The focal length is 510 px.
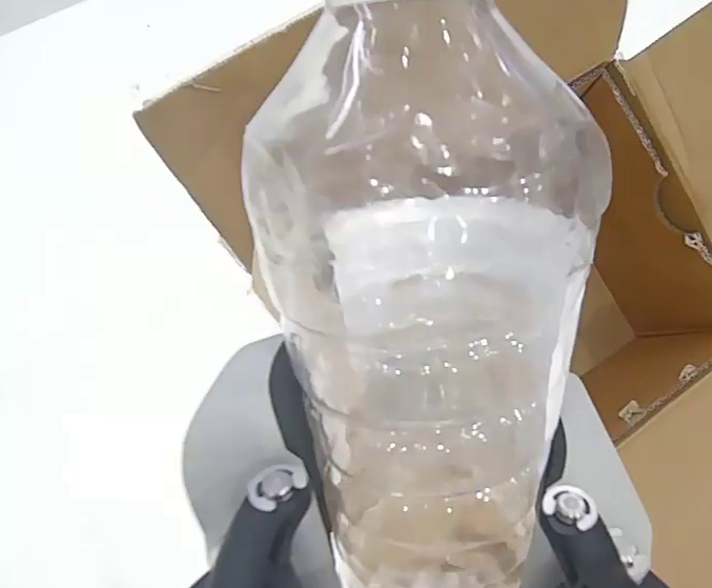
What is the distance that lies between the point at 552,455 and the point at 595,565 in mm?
30

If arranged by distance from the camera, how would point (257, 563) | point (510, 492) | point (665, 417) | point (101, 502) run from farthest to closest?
point (101, 502)
point (665, 417)
point (510, 492)
point (257, 563)

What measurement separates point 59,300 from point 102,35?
0.246 m

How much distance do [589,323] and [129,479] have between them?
0.476 meters

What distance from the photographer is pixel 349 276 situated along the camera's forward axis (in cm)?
8.2

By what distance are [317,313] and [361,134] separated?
0.029 meters

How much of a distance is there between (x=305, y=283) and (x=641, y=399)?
0.370 m

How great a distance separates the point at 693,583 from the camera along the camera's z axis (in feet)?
0.870

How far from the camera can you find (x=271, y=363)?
0.115 meters

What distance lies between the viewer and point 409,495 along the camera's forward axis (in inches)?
3.73

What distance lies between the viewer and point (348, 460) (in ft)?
0.322

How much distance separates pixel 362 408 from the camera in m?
0.091

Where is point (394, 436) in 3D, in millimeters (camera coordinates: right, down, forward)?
(7, 26, 91)

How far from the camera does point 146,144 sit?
0.514m

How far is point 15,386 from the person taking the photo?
476mm

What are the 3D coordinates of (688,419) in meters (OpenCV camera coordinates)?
(0.243, 0.088, 0.328)

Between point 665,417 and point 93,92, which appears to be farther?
point 93,92

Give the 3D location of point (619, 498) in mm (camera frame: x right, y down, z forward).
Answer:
(51, 39, 87)

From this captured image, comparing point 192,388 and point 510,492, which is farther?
point 192,388

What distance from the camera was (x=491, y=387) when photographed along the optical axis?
3.37 inches

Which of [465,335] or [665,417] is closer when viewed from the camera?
[465,335]

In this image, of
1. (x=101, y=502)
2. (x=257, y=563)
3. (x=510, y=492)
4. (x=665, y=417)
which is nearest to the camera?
(x=257, y=563)

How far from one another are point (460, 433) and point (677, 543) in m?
0.303
